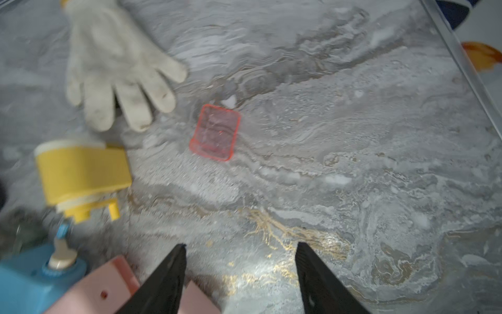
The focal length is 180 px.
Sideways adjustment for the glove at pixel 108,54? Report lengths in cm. Left: 19.4 cm
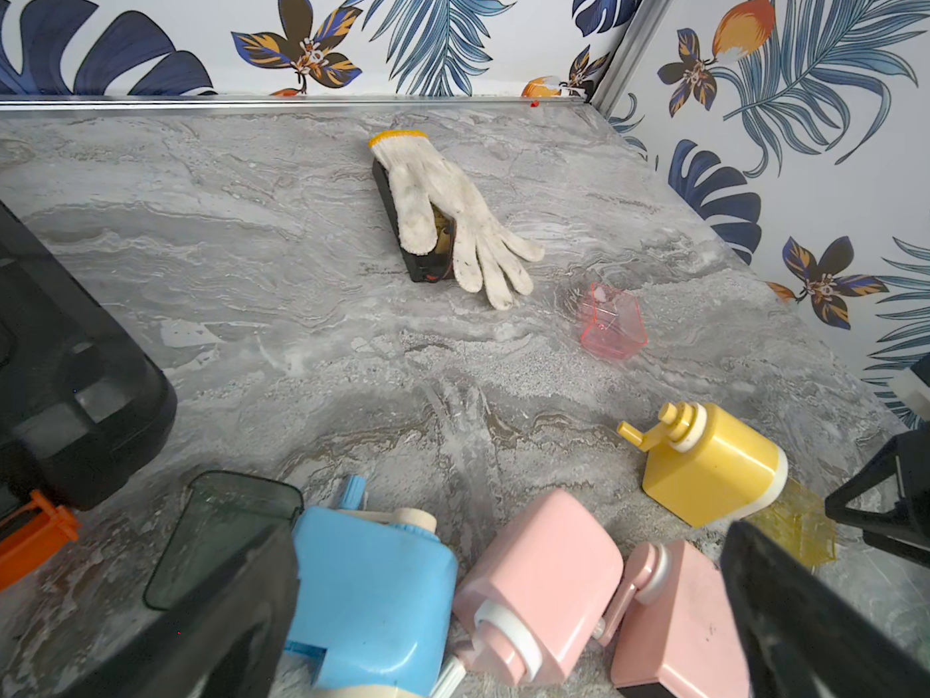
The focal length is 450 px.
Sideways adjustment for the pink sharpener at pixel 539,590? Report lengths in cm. Right: 1.3 cm
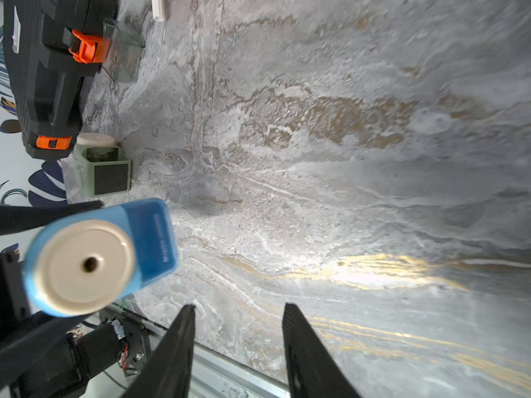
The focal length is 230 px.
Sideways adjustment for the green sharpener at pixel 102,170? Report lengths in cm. Left: 18.6 cm
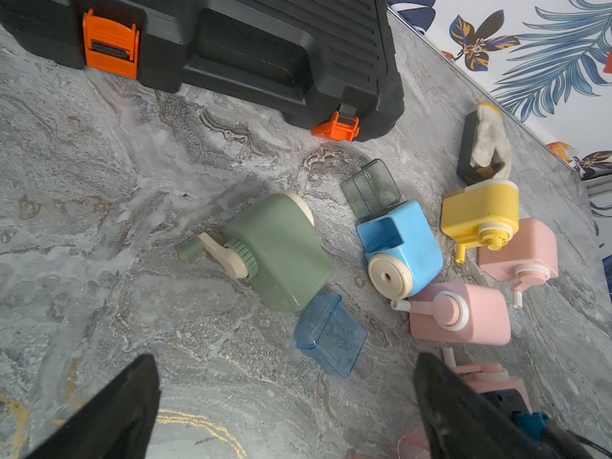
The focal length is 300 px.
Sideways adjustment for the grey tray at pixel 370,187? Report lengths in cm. Right: 10.4 cm
